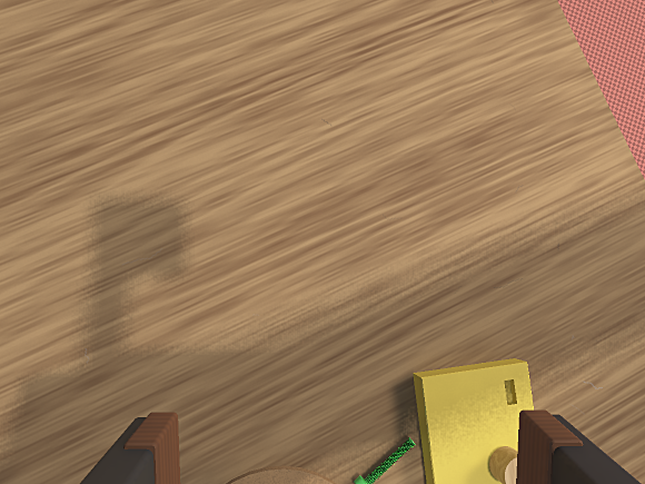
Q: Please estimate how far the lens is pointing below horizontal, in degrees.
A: About 80°.
